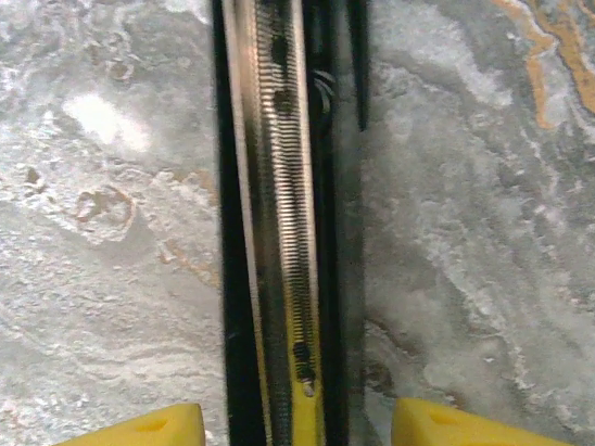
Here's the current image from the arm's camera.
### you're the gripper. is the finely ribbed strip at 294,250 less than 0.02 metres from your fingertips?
no

